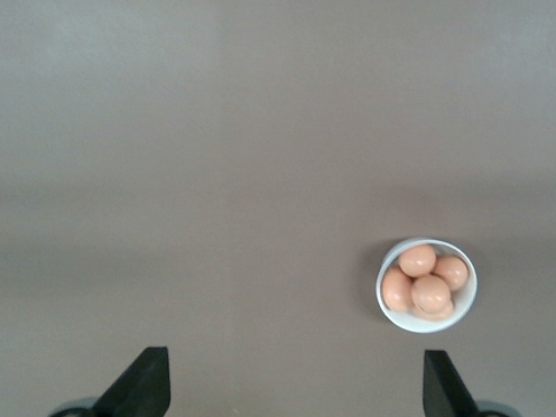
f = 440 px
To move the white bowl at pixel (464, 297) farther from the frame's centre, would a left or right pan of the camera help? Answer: Left.
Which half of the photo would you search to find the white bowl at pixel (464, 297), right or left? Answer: Right.
